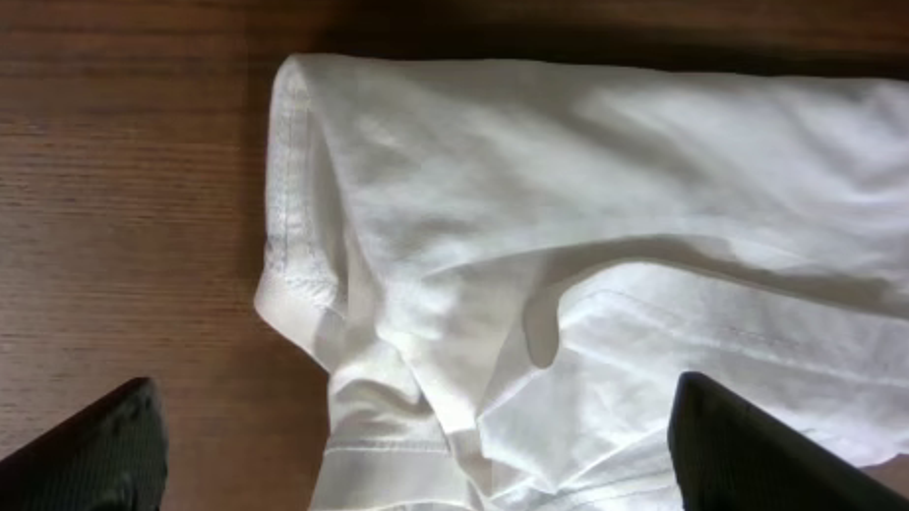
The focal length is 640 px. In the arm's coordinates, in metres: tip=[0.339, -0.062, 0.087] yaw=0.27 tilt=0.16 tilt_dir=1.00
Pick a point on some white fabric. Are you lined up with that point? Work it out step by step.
White fabric: pixel (567, 230)
Where the gripper would land: (386, 213)
Error right in the image ≈ 0.051 m
Error up in the image ≈ -0.010 m
Image right, in the arm's axes = (cos(yaw), sin(yaw)) = (cos(0.27), sin(0.27)) = (0.964, 0.267)
Image up, in the arm's axes = (-sin(yaw), cos(yaw)) = (-0.267, 0.964)
Move = error right × image right + error up × image up = 0.051 × (0.964, 0.267) + (-0.010) × (-0.267, 0.964) = (0.052, 0.004) m
Goal = tip + move = (0.339, -0.062) + (0.052, 0.004) = (0.391, -0.058) m
Distance to move = √(0.052² + 0.004²) = 0.052 m
Lined up (within 0.02 m)? 0.052 ≥ 0.02, so no
